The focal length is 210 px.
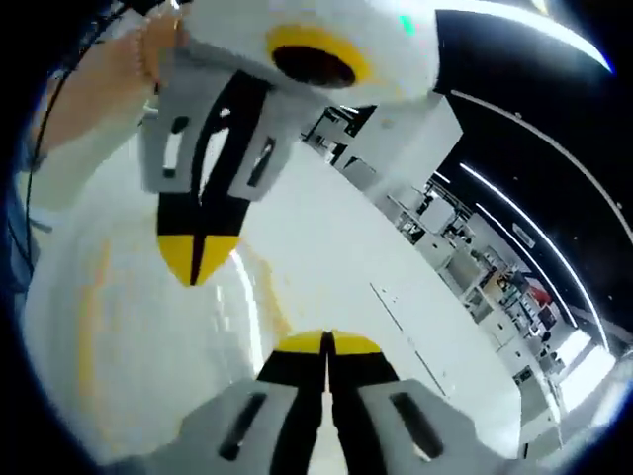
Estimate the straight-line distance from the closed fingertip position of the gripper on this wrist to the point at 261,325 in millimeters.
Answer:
125

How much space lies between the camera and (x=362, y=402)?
0.047 metres

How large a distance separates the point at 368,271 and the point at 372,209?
26.65 inches

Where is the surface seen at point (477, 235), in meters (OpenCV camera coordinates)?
(4.190, -0.140, 4.781)

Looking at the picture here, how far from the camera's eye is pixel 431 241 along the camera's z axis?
7.143ft

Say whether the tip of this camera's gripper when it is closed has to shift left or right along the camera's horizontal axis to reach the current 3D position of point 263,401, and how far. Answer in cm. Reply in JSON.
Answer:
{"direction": "left", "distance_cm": 3.1}

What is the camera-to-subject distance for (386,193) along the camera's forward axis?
3077mm

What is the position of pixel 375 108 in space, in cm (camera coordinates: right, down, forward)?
(84.8, -237.0, 314.5)

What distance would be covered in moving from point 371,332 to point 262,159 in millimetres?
302

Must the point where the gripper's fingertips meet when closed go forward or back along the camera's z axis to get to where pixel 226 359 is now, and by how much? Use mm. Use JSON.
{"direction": "forward", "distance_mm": 25}

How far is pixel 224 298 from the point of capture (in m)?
0.206

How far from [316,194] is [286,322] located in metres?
0.546

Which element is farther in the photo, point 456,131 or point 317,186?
point 456,131

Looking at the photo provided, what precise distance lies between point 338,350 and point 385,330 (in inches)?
11.31

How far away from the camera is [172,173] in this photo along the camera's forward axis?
64 millimetres

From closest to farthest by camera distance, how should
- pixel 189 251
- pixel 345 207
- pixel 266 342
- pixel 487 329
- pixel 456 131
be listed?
1. pixel 189 251
2. pixel 266 342
3. pixel 345 207
4. pixel 487 329
5. pixel 456 131

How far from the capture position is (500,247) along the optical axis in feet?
13.941

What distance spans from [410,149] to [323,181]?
239.9cm

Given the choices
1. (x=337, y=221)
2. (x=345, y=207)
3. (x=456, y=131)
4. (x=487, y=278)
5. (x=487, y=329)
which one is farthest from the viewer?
(x=456, y=131)

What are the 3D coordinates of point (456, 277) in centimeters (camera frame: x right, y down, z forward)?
(129.1, 37.8, 179.1)

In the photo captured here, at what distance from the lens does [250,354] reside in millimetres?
173

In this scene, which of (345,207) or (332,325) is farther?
(345,207)

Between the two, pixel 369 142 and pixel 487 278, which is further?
pixel 369 142

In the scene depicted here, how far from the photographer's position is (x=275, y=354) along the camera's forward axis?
0.079m

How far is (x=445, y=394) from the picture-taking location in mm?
261

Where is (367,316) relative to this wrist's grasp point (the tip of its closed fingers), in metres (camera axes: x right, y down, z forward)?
(0.056, 0.075, 0.207)

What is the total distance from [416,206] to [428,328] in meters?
2.511
